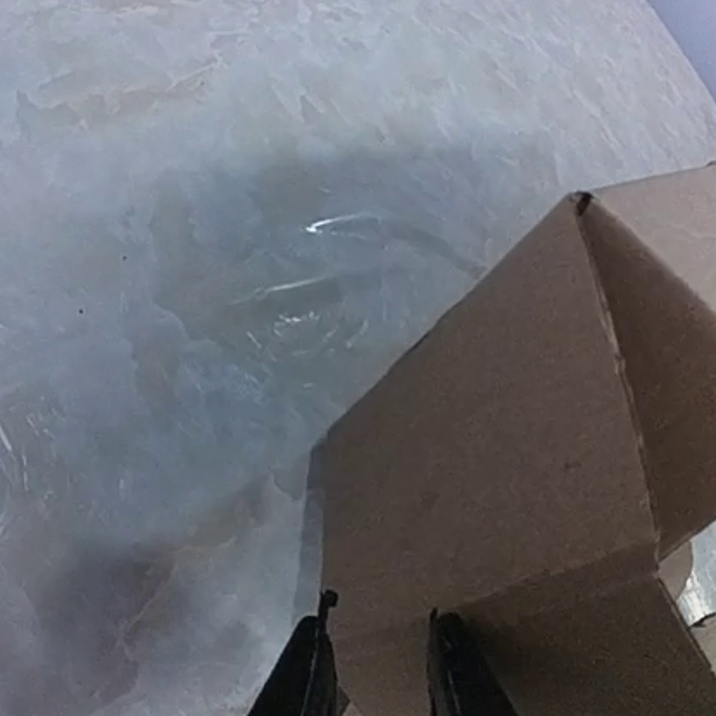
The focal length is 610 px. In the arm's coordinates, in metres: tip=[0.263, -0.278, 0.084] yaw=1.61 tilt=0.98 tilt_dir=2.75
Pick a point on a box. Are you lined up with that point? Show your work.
Box: at (637, 364)
Going straight down, the gripper lands at: (370, 636)
Offset right in the picture ≈ 0.027 m
Offset up in the picture ≈ 0.041 m
Picture right, in the arm's axes = (cos(yaw), sin(yaw)) = (cos(1.61), sin(1.61)) = (-0.039, 0.999)
Picture up, in the arm's axes = (-sin(yaw), cos(yaw)) = (-0.999, -0.039)
Move = offset right · picture right + offset up · picture up = 0.027 · (-0.039, 0.999) + 0.041 · (-0.999, -0.039) = (-0.042, 0.025) m
Target = tip + move = (0.263, -0.278) + (-0.042, 0.025) = (0.221, -0.253) m
Distance to move = √((-0.042)² + 0.025²) = 0.049 m
Lined up (within 0.02 m)? 0.049 ≥ 0.02, so no
